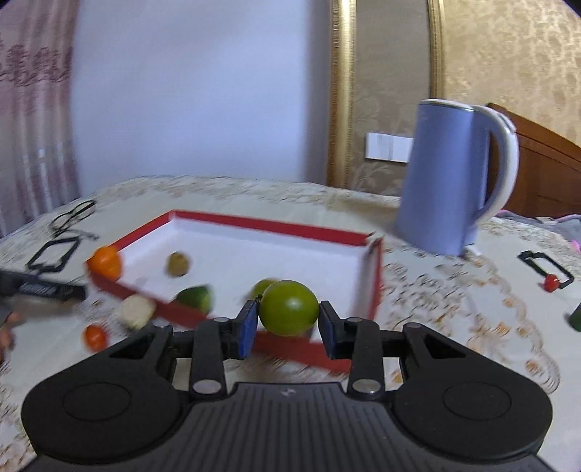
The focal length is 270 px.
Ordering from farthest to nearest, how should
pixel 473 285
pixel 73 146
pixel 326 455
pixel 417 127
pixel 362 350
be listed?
pixel 73 146 → pixel 417 127 → pixel 473 285 → pixel 362 350 → pixel 326 455

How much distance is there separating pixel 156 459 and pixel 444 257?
416 mm

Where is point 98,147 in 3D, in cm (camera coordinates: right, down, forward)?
(-86.9, -43.8, 97.6)

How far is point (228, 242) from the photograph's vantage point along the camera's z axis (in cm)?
37.4

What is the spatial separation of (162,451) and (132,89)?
4.090 ft

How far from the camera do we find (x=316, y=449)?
3.8 cm

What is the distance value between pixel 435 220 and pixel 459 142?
0.120m

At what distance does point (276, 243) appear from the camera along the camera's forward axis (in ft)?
1.202

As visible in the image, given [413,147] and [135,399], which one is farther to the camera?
[413,147]

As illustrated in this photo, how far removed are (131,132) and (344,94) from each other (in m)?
0.862

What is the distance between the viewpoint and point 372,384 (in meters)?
0.056

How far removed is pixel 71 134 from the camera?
0.933 metres

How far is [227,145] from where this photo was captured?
0.957m

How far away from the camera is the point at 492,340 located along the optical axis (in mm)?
202

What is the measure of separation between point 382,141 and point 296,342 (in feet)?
2.675

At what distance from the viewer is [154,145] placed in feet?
3.173

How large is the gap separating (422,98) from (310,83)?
15.61 inches

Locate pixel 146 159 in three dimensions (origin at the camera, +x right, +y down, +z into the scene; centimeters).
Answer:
(-59.2, -34.8, 99.2)

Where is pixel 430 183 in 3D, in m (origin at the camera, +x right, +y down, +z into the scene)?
(0.205, -0.084, 0.348)

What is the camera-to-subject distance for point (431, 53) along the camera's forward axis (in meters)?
0.667

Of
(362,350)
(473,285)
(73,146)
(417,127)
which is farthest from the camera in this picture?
(73,146)

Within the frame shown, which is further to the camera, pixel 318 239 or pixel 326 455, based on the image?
pixel 318 239

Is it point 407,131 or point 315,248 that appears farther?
point 407,131
